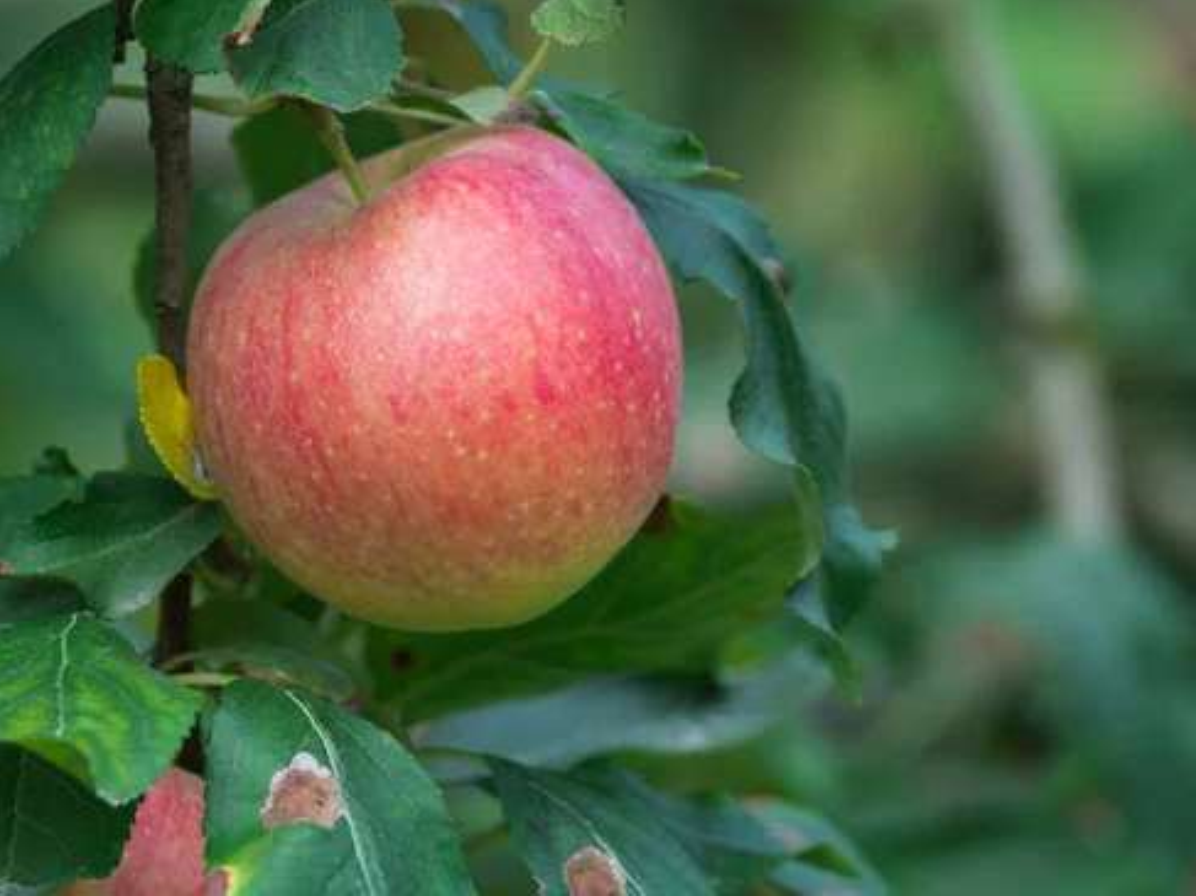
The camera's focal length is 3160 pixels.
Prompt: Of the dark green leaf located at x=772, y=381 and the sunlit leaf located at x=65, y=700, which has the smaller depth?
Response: The sunlit leaf.

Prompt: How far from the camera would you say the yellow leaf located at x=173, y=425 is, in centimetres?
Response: Approximately 50.4 cm.

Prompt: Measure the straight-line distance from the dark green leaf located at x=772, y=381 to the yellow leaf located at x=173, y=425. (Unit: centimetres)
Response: Approximately 9.9 cm.

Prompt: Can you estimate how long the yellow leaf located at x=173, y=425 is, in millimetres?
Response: Approximately 24 mm.

